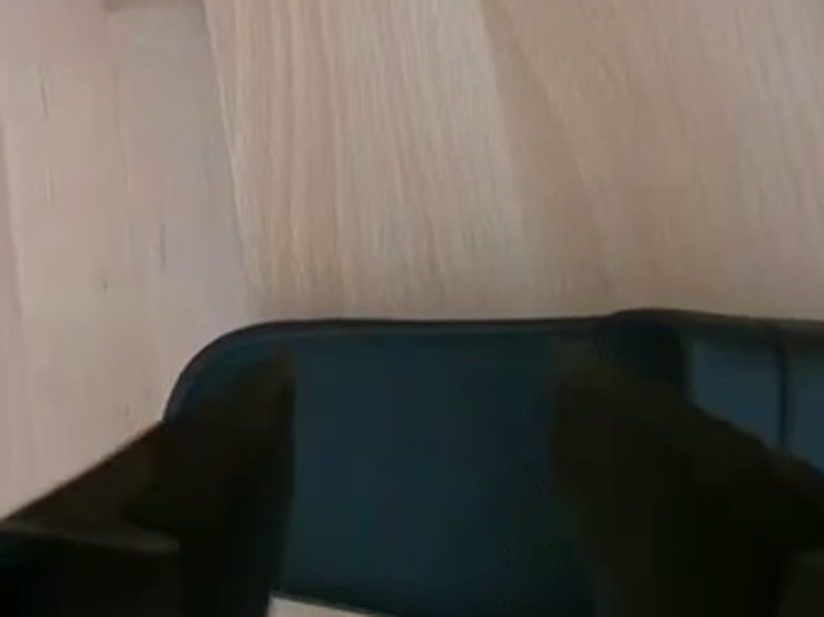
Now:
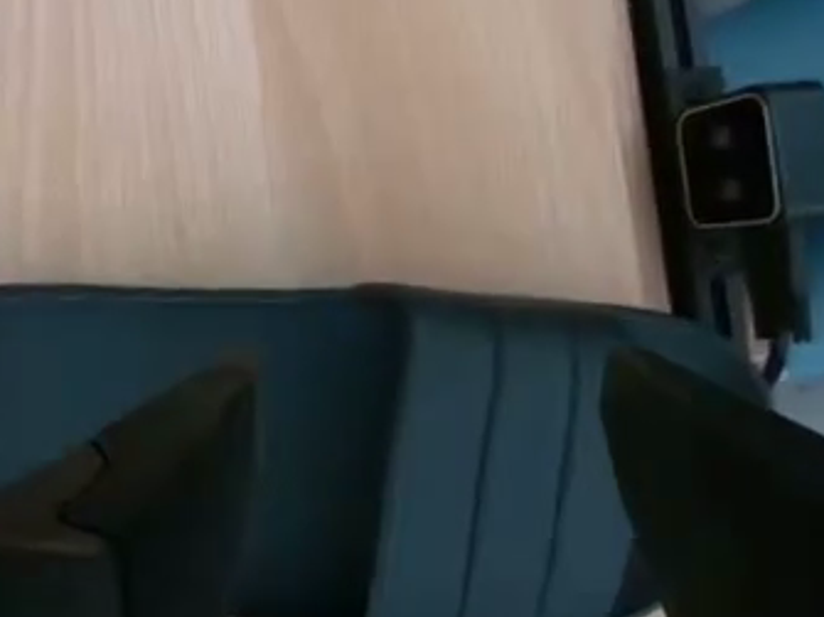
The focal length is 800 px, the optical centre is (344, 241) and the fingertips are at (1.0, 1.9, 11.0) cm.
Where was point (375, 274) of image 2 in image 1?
[637, 300]
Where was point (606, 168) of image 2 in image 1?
out of view
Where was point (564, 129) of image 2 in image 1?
out of view
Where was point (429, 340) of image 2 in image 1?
[707, 369]
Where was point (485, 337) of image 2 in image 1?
[770, 366]
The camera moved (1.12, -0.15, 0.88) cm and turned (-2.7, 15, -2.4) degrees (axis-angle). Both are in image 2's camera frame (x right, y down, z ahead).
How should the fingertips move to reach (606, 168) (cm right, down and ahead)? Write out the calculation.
In image 1: out of view, so can't triangulate
Depth ≈ 24.7 cm
Right of the camera = (x − centre x) × depth / focal length = (606 − 344) × 24.7 / 800 = 8.1 cm
Down from the camera = (y − centre y) × depth / focal length = (168 − 241) × 24.7 / 800 = -2.3 cm
Offset = (right, down, depth) − fingertips = (8.1, -2.3, 24.7) − (1.0, 1.9, 11.0) = (7.1, -4.2, 13.7) cm
Would the fingertips close on that exact spot? no
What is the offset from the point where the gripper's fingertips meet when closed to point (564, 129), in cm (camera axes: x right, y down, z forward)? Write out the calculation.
In image 1: out of view, so can't triangulate
Depth ≈ 24.5 cm
Right of the camera = (x − centre x) × depth / focal length = (564 − 344) × 24.5 / 800 = 6.7 cm
Down from the camera = (y − centre y) × depth / focal length = (129 − 241) × 24.5 / 800 = -3.4 cm
Offset = (right, down, depth) − fingertips = (6.7, -3.4, 24.5) − (1.0, 1.9, 11.0) = (5.7, -5.3, 13.5) cm
Would the fingertips close on that exact spot? no
